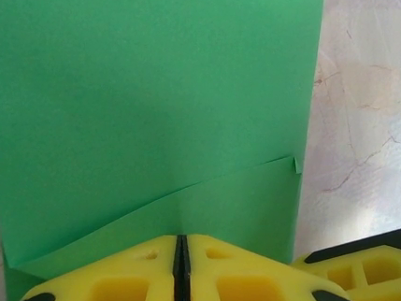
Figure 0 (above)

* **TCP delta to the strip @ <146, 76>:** 1 centimetre to the left; 5 centimetres up; 1 centimetre forward
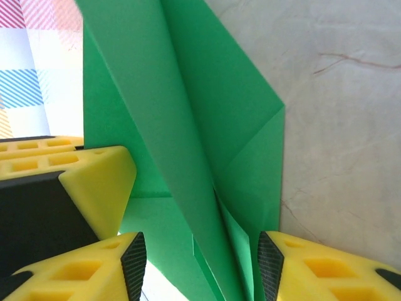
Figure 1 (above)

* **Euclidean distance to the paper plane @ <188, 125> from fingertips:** 5 centimetres
